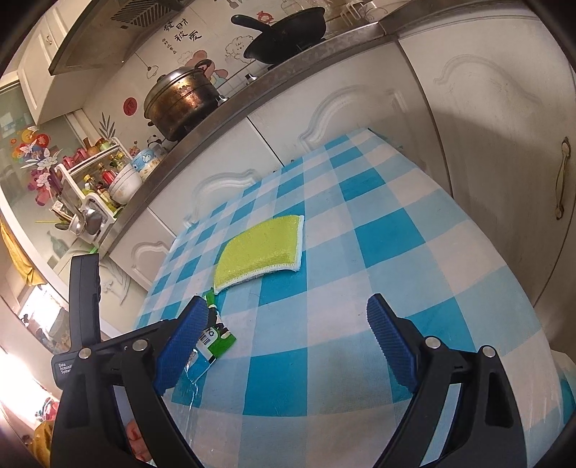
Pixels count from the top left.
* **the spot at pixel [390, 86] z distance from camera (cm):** 38.8
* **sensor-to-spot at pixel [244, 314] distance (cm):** 22.1
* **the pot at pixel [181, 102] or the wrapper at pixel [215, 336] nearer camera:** wrapper
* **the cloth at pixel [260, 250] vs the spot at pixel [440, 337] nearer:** spot at pixel [440, 337]
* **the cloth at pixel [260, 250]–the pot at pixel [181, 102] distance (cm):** 60.7
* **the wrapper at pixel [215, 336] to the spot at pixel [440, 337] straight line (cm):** 19.3
